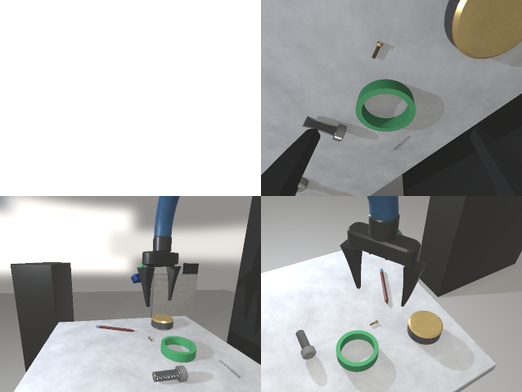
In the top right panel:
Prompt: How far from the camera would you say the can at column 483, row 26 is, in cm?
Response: Somewhere near 13.4 cm.

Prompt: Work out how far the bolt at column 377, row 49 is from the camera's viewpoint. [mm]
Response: The camera is 176 mm from the bolt at column 377, row 49.

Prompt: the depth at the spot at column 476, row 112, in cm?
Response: Depth: 25.7 cm.

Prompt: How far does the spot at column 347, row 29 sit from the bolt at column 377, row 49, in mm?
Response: 42 mm

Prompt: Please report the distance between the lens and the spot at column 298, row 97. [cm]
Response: Around 22.9 cm.

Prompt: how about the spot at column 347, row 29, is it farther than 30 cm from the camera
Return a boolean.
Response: False

